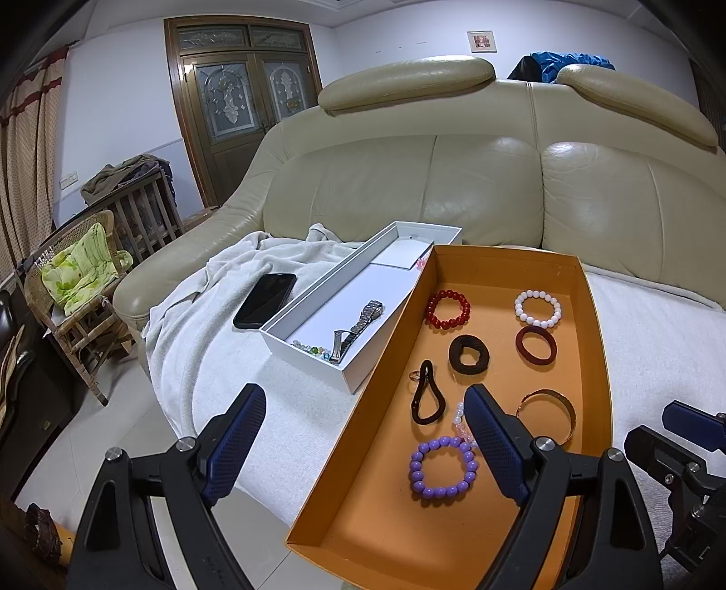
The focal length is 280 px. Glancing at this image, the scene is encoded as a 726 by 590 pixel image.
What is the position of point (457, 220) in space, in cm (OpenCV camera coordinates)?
(17.6, -17.0, 48.1)

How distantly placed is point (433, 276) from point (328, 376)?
19.2cm

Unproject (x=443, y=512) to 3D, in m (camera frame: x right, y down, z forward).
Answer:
(0.063, 0.157, 0.169)

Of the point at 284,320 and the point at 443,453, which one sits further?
the point at 284,320

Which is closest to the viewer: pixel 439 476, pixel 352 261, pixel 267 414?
pixel 439 476

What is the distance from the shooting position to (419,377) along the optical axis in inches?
10.35

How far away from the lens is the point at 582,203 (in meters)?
0.365

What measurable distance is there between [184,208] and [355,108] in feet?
7.427

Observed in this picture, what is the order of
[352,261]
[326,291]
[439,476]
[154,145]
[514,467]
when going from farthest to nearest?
1. [154,145]
2. [352,261]
3. [326,291]
4. [439,476]
5. [514,467]

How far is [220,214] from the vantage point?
792 millimetres

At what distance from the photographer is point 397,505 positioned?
0.603 feet

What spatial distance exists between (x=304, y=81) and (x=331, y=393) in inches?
168.37

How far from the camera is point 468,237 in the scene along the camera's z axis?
48.0 cm

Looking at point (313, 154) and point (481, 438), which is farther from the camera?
point (313, 154)

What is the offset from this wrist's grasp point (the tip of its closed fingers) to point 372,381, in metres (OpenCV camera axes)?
(0.008, 0.022, 0.093)

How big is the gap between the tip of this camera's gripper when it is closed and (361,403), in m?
0.086

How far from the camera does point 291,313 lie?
1.189 feet

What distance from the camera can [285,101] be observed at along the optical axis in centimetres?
277.2

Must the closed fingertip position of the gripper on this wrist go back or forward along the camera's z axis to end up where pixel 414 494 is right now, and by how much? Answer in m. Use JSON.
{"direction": "forward", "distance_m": 0.058}

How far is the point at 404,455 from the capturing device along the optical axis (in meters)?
0.218

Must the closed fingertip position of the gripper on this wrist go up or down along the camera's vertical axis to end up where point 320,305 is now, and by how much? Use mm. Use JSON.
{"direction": "up", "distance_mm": 43}

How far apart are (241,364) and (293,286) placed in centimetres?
18.1

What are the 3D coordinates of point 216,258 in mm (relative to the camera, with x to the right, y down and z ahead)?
(-369, -134, 629)

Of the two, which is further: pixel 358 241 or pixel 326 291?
pixel 358 241

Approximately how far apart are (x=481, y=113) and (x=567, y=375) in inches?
24.01

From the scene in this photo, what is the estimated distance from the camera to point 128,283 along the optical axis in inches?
21.83

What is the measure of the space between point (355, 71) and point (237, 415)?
484.2cm
